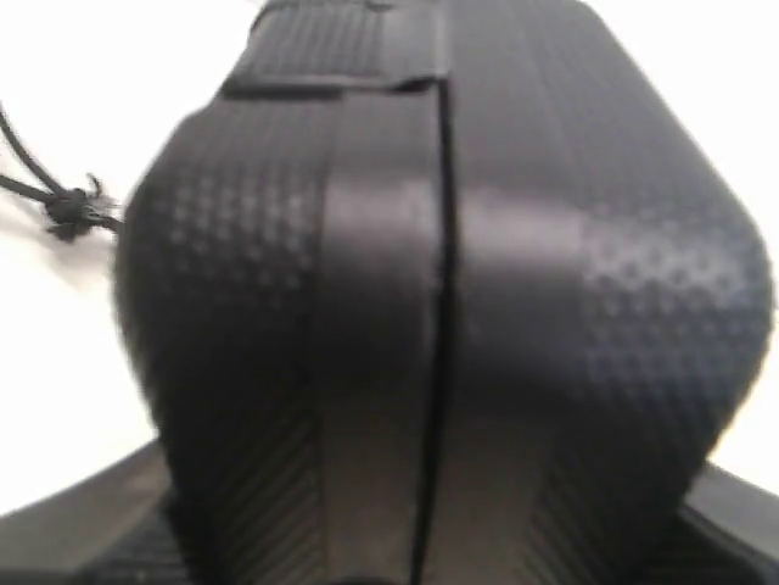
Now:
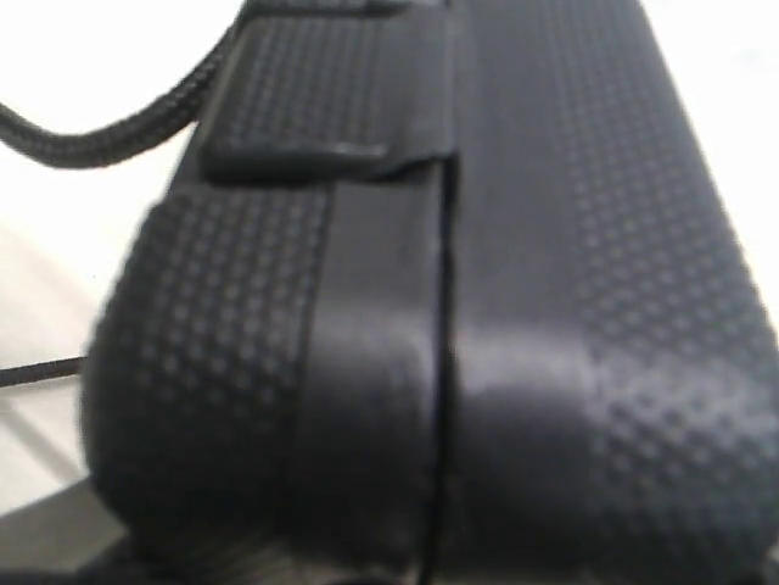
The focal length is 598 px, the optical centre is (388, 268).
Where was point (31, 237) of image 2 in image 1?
out of view
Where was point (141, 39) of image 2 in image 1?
[44, 111]
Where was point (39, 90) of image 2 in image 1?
out of view
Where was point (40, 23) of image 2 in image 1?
out of view
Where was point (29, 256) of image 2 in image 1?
out of view
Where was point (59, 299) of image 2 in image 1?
out of view
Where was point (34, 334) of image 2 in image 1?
out of view
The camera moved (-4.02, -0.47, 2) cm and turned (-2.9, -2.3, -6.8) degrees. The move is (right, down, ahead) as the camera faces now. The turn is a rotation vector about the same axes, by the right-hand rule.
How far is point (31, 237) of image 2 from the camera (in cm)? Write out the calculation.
Same point in image 1: out of view, so can't triangulate
Depth by eye ≈ 27.3 cm
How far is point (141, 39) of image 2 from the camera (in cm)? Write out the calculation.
Same point in image 1: (44, 111)
Lens distortion: small
With the camera's turn undone = (44, 111) rotated by (2.9, 2.3, 6.8) degrees = (92, 44)
Disparity in x = 92 - 141 = -49 px
Pixels from centre = 92 - 388 = -296 px
Depth = (focal length × move right - pixels from centre × move ahead) / disparity = (598 × (-4.02) - (-296) × 2) / (-49) = (-2403.96 - (-592)) / (-49) = -1811.96 / (-49) = 37.0 cm
